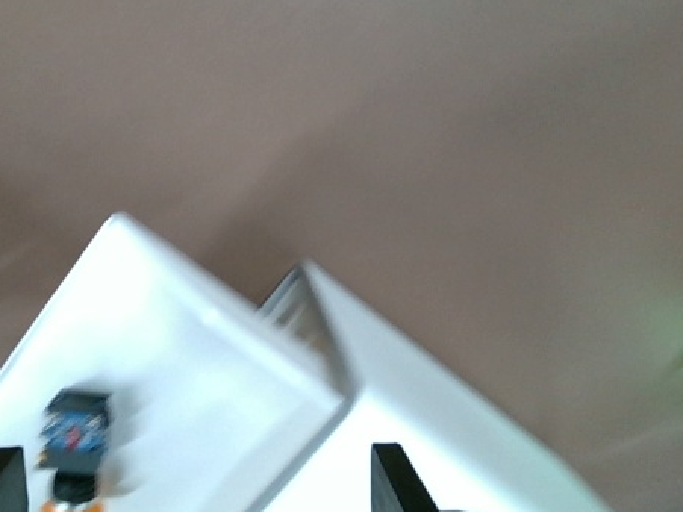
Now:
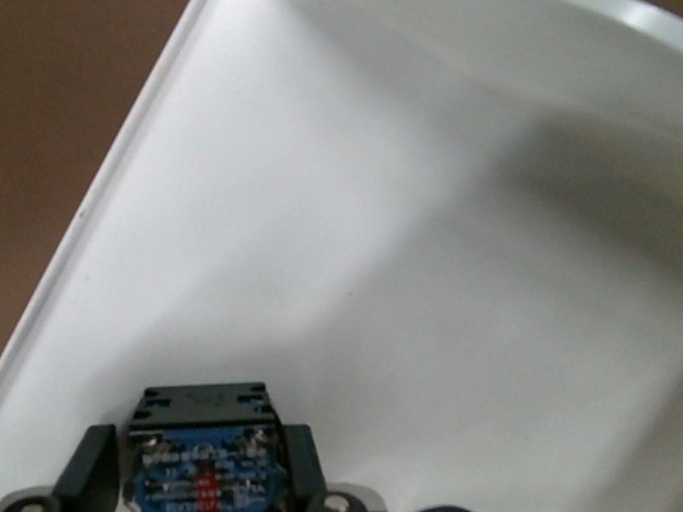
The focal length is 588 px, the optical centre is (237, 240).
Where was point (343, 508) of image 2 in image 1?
on the gripper
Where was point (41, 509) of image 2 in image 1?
on the gripper
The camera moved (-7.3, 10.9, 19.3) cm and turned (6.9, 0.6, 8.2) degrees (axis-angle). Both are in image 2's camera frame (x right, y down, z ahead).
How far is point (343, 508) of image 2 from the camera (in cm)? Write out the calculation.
Same point in image 1: it moves with the camera, so can't triangulate
Depth ≈ 11.4 cm
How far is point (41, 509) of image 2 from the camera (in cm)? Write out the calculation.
Same point in image 1: it moves with the camera, so can't triangulate
Depth ≈ 11.6 cm
